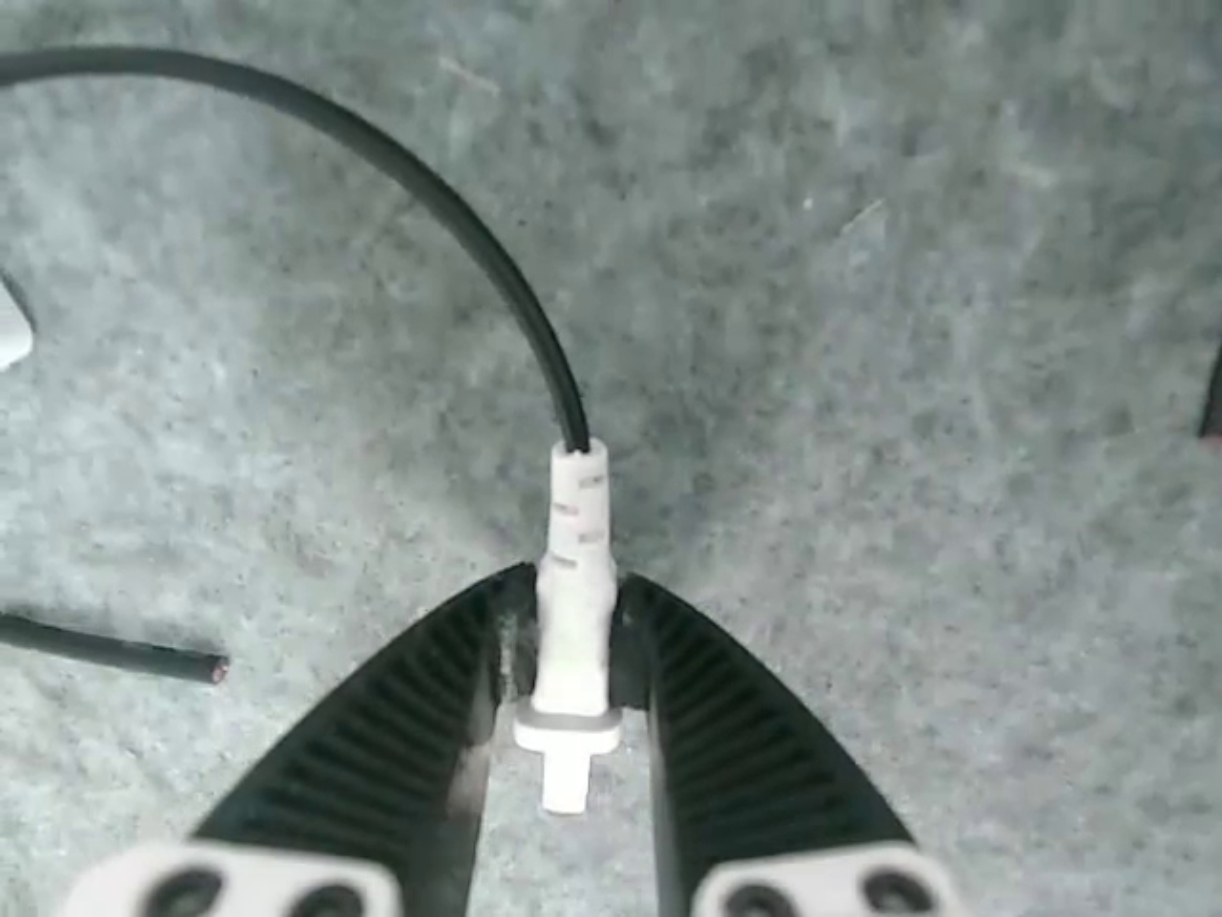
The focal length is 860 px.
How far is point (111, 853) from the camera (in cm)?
16.9
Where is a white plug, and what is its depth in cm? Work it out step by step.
Location: (566, 721)
Edge pixels: (567, 451), (567, 812)
Apparent size = 812 - 451 = 361 px
Physical size ≈ 5.3 cm
Depth = focal length · physical size / apparent size = 860 · 5.3 / 361 = 12.6 cm
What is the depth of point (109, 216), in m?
0.12
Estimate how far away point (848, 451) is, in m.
0.12
